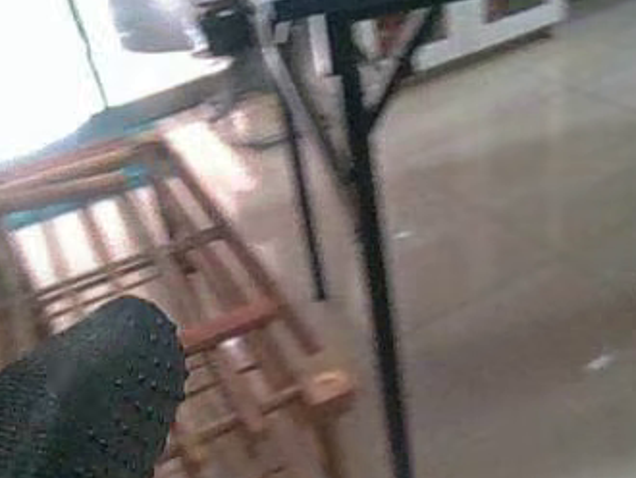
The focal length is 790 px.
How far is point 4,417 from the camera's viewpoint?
69 millimetres

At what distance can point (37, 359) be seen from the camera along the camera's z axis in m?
0.079

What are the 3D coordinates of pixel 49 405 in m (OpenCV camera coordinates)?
(-0.024, 0.015, 0.072)

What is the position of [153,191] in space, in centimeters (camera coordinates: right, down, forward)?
(-19.0, -5.4, 91.6)

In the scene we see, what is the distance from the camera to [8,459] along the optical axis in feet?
0.214

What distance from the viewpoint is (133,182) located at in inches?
35.60

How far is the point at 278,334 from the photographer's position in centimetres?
62.6

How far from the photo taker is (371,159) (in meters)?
0.664

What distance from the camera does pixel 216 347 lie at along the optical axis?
613mm

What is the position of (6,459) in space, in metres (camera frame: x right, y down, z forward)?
(-0.026, 0.018, 0.065)

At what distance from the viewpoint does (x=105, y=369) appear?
85mm

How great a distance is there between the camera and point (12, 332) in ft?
2.258
